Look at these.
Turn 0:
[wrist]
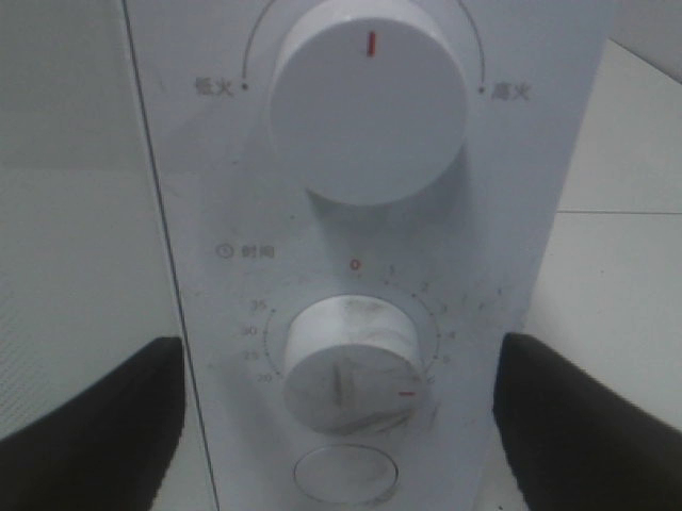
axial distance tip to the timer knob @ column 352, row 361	14 mm.
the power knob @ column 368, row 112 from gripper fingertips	58 mm.
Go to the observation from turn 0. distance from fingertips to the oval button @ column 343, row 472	88 mm.
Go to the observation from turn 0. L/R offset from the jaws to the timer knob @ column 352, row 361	Right: 3 mm.
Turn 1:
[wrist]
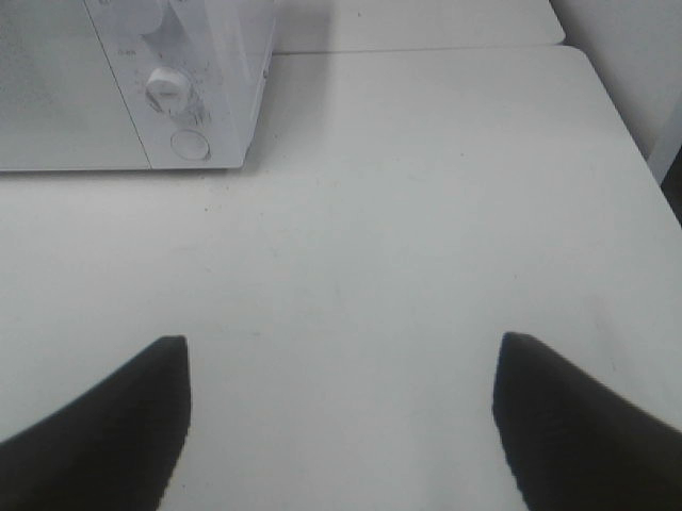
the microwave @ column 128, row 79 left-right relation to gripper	Left.
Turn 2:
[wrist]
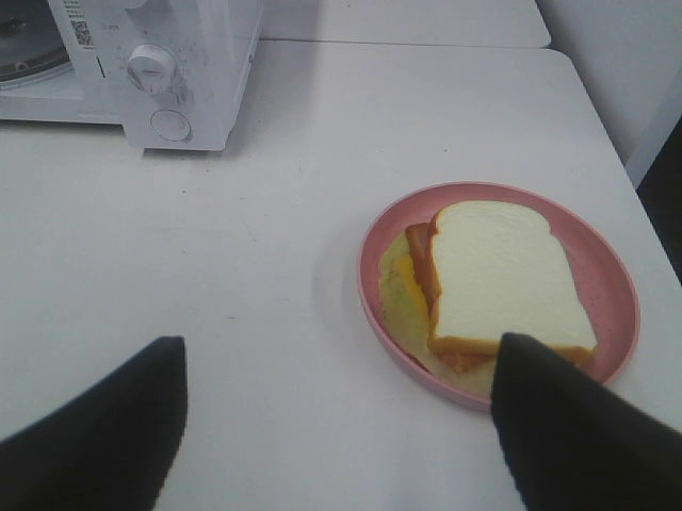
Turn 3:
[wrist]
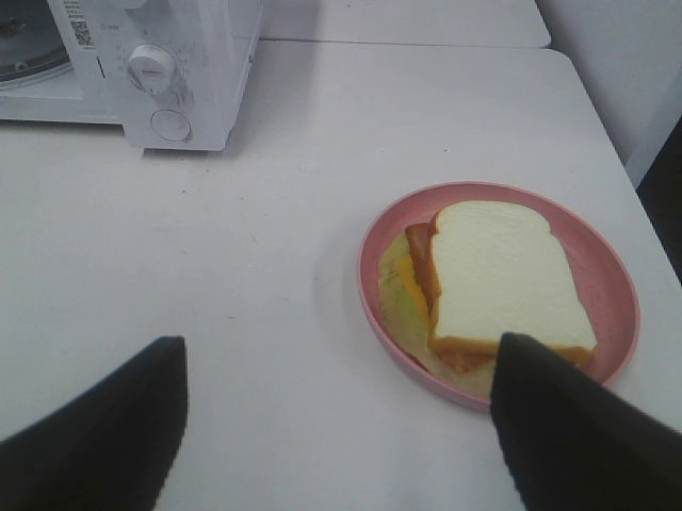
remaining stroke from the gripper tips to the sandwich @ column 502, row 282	240 mm.
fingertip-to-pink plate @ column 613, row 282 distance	363 mm.
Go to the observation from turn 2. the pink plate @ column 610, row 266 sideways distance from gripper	Right: 218 mm.
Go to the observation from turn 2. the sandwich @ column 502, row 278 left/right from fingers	Right: 121 mm.
